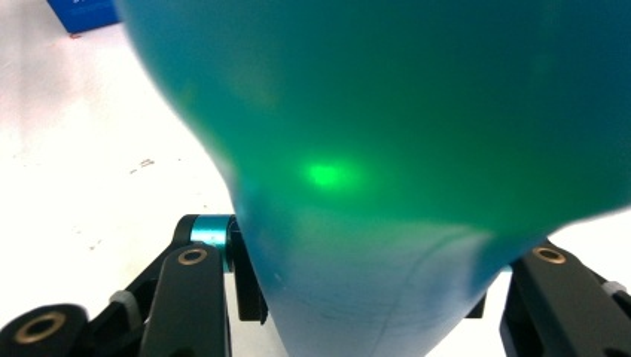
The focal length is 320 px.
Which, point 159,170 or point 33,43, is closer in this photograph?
point 159,170

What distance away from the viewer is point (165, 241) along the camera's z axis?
0.180 metres

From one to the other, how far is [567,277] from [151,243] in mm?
184

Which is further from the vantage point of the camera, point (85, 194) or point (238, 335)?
point (85, 194)

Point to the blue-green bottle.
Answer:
(387,149)

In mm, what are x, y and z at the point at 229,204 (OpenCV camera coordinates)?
(-51, 16, 195)

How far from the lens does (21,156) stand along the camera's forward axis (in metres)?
0.216

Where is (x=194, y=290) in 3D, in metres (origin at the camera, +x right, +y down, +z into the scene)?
(-0.023, 0.021, 0.061)

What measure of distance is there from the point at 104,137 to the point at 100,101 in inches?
1.64

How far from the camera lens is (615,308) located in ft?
0.188

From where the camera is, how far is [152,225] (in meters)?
0.186

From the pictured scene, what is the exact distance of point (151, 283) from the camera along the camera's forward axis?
72 mm

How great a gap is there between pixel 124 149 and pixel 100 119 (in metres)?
0.040

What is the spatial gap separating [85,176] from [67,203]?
20 mm

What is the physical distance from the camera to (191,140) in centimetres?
22.5

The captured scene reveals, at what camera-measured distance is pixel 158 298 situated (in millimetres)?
59

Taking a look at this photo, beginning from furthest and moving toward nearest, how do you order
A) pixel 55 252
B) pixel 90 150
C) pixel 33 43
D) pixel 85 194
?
pixel 33 43
pixel 90 150
pixel 85 194
pixel 55 252

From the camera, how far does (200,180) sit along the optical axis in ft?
0.672
